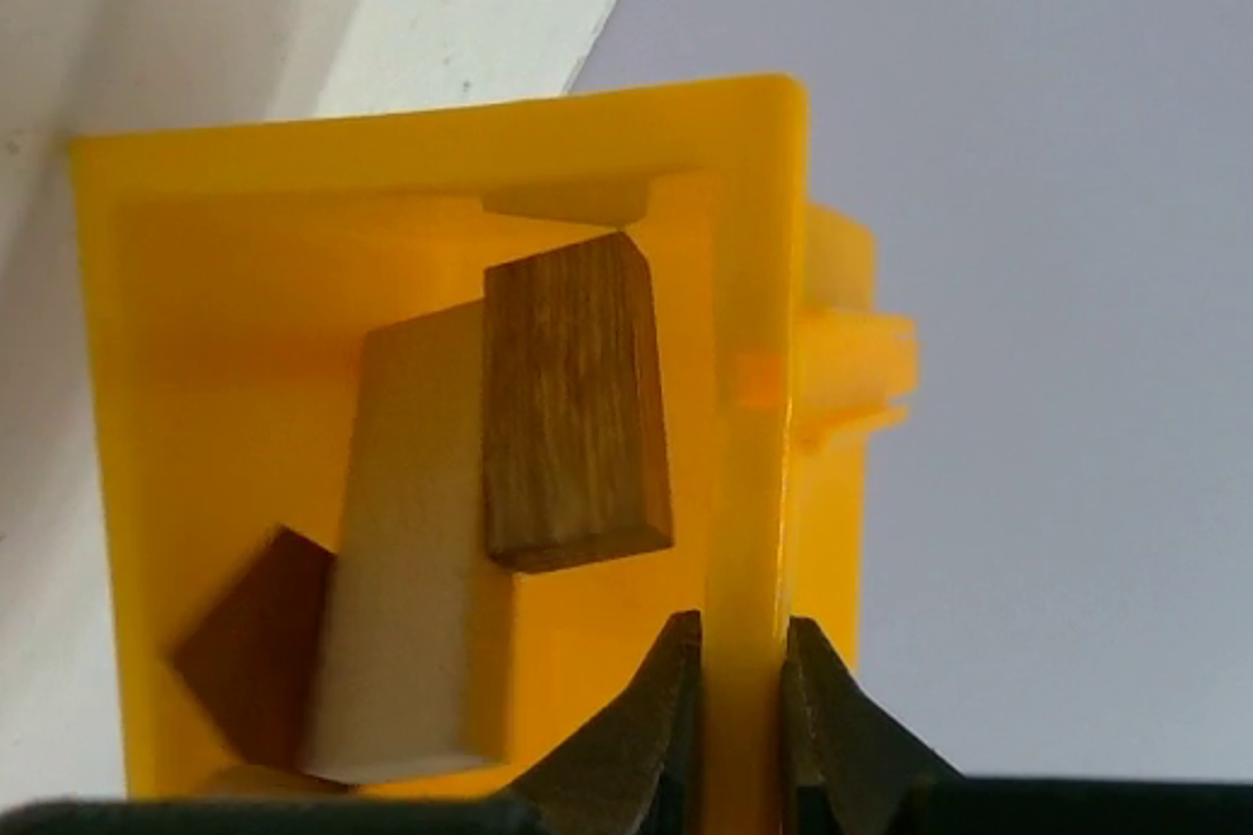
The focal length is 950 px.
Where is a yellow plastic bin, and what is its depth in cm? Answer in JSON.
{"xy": [247, 252], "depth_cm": 16.1}
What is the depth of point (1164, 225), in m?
0.484
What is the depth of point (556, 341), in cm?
15.3
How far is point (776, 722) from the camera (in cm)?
9.5
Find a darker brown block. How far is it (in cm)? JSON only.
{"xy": [575, 462], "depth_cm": 15.0}
